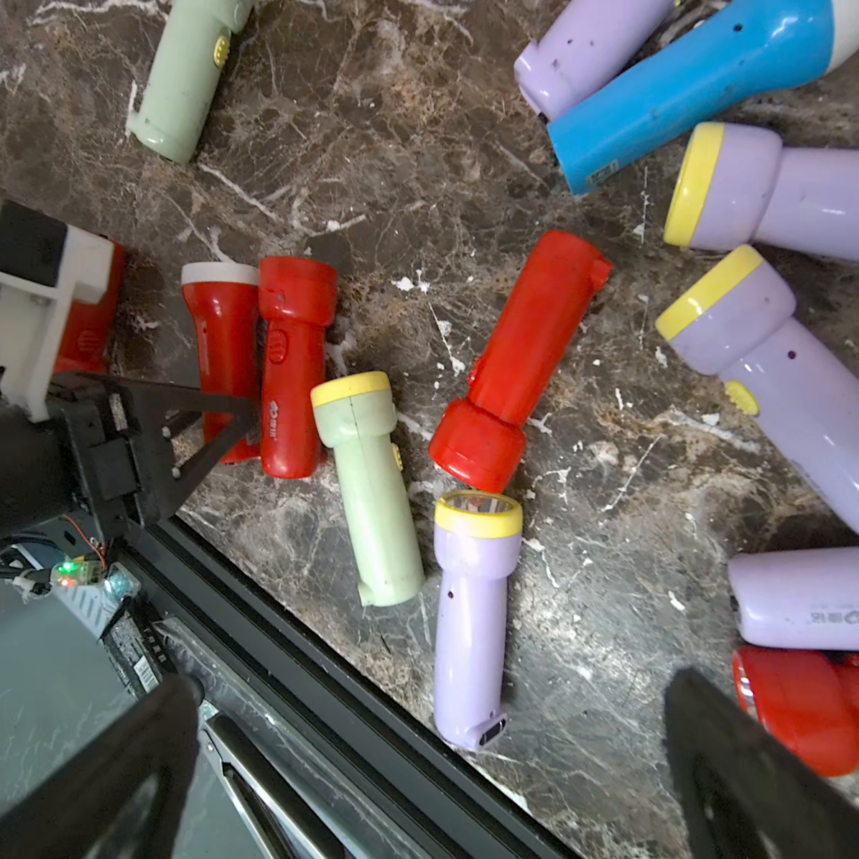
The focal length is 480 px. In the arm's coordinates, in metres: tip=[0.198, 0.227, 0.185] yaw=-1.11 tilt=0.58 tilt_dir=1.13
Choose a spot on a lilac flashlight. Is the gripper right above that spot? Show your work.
Lilac flashlight: pixel (469, 615)
Going straight down, the gripper lands at: (555, 521)
Gap right in the picture ≈ -0.037 m
Gap up in the picture ≈ -0.041 m
Picture right, in the arm's axes = (cos(yaw), sin(yaw)) = (cos(-1.11), sin(-1.11)) = (0.445, -0.896)
Picture up, in the arm's axes = (-sin(yaw), cos(yaw)) = (0.896, 0.445)
Move = gap right × picture right + gap up × picture up = -0.037 × (0.445, -0.896) + (-0.041) × (0.896, 0.445) = (-0.053, 0.015) m
Target = tip + move = (0.198, 0.227) + (-0.053, 0.015) = (0.145, 0.242) m
Length of the move = √((-0.053)² + 0.015²) = 0.055 m
Lined up (within 0.02 m)? 0.055 ≥ 0.02, so no
